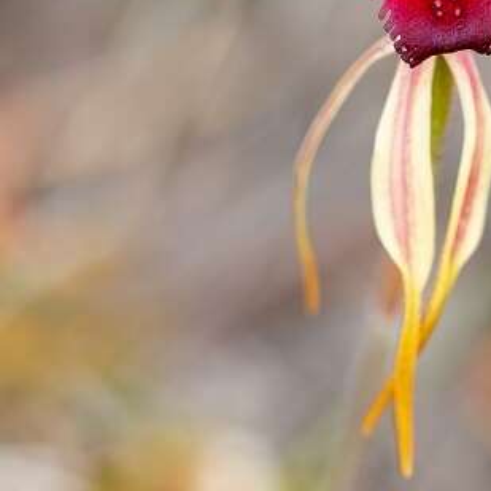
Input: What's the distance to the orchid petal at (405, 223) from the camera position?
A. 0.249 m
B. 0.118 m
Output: A
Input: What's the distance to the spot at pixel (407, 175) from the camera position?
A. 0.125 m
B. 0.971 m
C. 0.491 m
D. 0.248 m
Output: D
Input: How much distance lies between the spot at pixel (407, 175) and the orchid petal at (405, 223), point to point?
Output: 0.005 m
